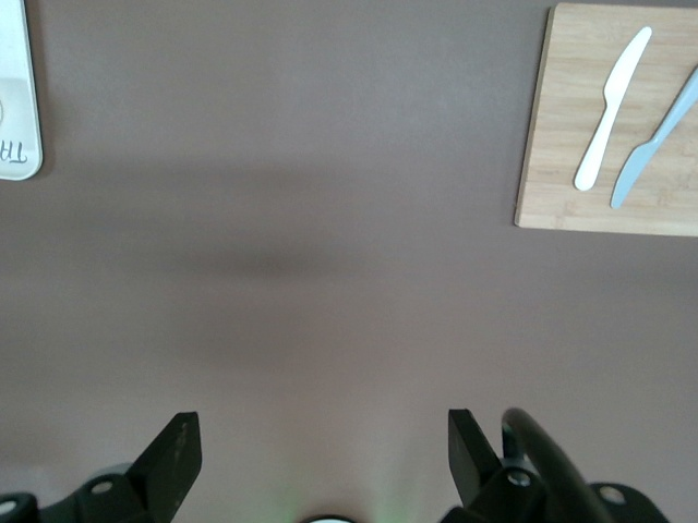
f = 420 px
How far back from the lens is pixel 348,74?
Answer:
0.46 m
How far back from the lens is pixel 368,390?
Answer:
0.59 m
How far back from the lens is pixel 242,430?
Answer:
0.61 m
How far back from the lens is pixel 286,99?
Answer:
0.47 m
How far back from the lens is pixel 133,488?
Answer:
0.11 m
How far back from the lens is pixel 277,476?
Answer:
0.63 m
